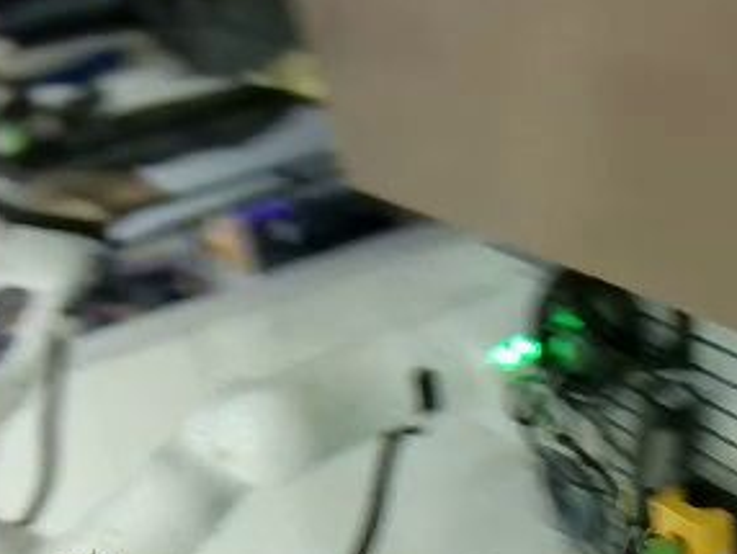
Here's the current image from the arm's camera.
(1) How far does the spot at (599, 447) sit from the spot at (725, 11) in metres? No need to be exact.
Solution: 0.6
(2) How much is the distance from the spot at (225, 135) to the spot at (246, 158) in metres? No need to be exact.
Solution: 0.2
(3) How long would a straight line from the spot at (449, 447) to the spot at (158, 117) be in metres? No need to be exact.
Solution: 1.0
(4) Looking at this photo, is the spot at (225, 135) or the spot at (599, 447) farther from where the picture was taken?
Solution: spot at (225, 135)
